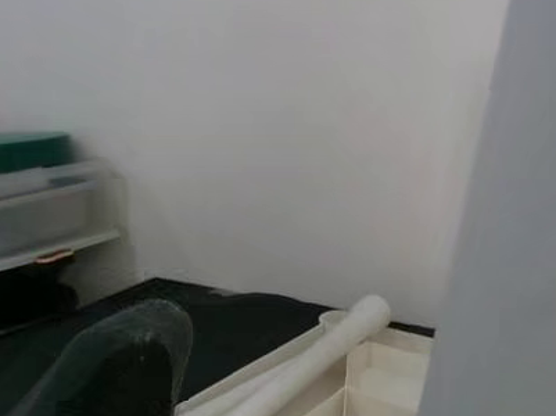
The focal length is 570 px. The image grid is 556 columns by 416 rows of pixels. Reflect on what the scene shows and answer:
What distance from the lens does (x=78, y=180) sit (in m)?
1.033

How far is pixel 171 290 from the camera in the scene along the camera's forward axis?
39.36 inches

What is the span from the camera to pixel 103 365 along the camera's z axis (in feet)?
0.250

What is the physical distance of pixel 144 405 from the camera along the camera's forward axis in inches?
3.13

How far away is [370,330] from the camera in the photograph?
69.1cm

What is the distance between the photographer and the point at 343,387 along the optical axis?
23.91 inches

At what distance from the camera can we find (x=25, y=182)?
95.6 cm

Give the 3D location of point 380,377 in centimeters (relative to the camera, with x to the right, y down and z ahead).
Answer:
(11.7, 19.7, 63.9)

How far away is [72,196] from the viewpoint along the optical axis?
1018 millimetres

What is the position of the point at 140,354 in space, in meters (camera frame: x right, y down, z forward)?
(-0.020, 0.021, 0.082)

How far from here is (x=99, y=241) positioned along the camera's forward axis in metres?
1.034
